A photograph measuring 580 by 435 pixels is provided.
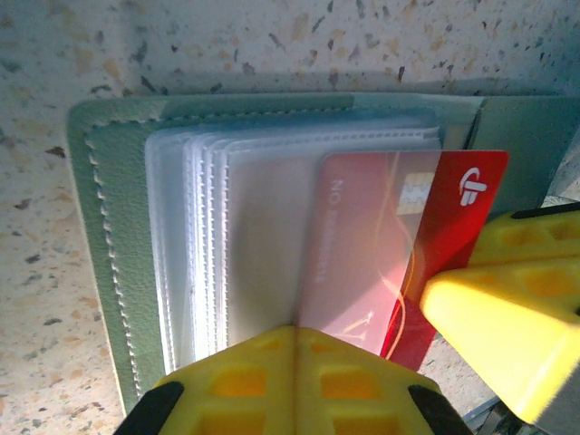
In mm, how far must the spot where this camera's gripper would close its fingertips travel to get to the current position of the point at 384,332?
32

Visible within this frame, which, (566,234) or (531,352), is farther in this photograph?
(566,234)

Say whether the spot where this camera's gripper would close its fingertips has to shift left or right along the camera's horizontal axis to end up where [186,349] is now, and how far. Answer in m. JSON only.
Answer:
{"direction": "left", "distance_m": 0.026}

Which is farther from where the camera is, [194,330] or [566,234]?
[566,234]

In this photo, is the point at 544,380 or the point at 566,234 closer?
the point at 544,380

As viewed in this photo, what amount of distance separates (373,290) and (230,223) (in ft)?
0.163

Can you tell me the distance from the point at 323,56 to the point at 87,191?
54mm

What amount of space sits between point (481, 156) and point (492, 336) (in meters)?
0.047

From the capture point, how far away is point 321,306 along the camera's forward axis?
0.090 metres

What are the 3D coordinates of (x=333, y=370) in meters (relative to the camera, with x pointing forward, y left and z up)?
(0.069, -0.009, -0.030)

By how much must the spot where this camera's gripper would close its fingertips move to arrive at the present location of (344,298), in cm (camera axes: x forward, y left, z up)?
(0.0, -1.3, 1.3)

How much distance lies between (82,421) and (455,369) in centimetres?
19.9

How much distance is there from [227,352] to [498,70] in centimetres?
10.9

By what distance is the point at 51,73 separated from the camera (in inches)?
2.12

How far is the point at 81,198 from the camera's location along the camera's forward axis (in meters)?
0.061

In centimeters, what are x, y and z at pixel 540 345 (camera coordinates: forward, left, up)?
(8.1, -5.9, -3.0)

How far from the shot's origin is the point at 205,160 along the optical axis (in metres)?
0.060

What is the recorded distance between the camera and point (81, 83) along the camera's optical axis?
0.056 meters

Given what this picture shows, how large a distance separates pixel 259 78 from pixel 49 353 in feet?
0.242

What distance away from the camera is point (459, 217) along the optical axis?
0.094 metres

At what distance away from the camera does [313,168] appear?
6.9 cm

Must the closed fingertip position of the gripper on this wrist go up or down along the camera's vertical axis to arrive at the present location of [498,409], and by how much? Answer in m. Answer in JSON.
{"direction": "down", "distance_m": 0.136}

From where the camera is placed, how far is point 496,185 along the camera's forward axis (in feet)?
0.302

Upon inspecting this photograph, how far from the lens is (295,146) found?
0.066 meters

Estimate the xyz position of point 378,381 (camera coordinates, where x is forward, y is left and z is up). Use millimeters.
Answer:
(65, -16, -30)
